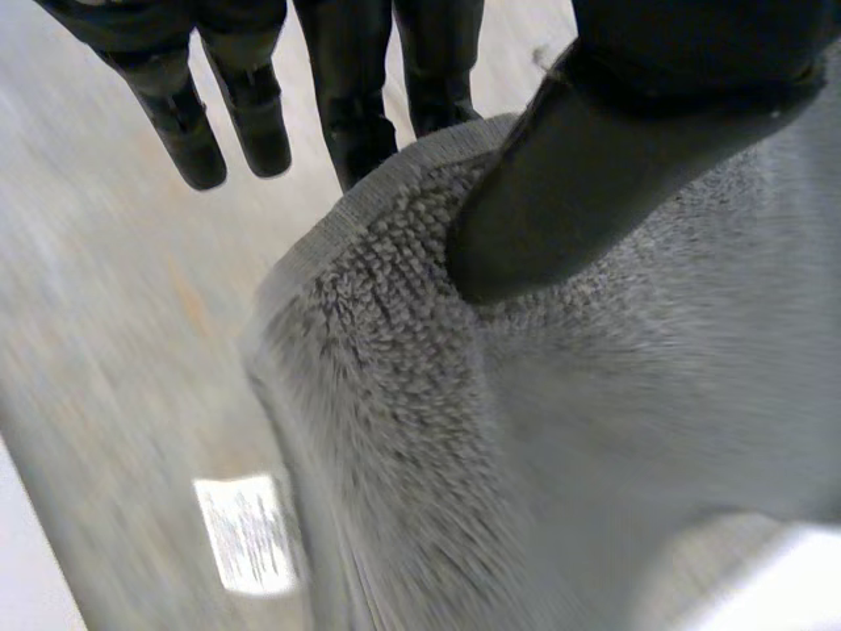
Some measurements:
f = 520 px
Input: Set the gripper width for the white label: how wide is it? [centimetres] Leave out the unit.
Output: 7.8
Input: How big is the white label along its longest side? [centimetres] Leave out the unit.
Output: 12.2
